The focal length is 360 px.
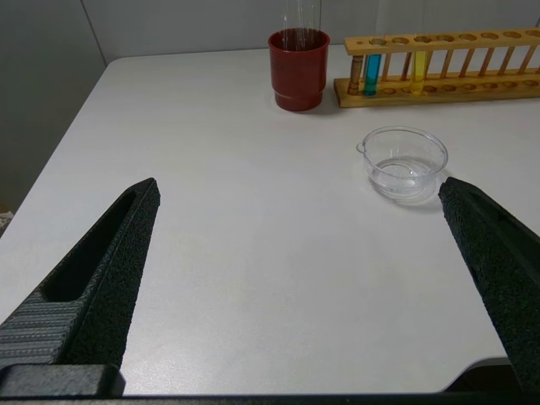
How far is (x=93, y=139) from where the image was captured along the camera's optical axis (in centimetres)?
48.5

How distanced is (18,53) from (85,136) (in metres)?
0.365

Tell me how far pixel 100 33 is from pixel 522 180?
0.705 m

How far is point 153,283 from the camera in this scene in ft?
1.080

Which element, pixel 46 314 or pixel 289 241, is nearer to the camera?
pixel 46 314

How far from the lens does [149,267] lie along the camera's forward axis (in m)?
0.341

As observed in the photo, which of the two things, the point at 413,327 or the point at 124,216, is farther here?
the point at 413,327

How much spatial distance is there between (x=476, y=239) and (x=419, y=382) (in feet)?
0.658

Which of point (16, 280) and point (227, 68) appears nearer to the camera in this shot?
point (16, 280)

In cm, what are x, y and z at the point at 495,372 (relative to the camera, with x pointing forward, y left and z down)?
(26.1, -16.4, 12.4)

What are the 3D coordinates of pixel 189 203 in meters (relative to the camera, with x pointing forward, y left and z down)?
(0.396, 0.087, 0.001)

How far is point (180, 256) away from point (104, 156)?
0.201 metres

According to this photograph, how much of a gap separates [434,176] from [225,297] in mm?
251

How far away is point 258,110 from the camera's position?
51.1cm

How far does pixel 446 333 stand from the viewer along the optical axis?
27.9 centimetres

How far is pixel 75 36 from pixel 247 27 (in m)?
0.319

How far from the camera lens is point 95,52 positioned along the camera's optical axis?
688mm

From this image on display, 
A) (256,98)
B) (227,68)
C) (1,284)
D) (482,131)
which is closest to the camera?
(1,284)

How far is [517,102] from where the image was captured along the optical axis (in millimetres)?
488

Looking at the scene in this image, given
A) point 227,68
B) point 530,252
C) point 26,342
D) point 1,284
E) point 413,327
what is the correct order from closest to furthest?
point 26,342 < point 530,252 < point 413,327 < point 1,284 < point 227,68

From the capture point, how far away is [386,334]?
0.927ft

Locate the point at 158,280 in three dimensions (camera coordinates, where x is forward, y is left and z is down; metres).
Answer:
(0.331, 0.101, 0.071)

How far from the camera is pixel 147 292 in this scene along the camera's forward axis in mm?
322
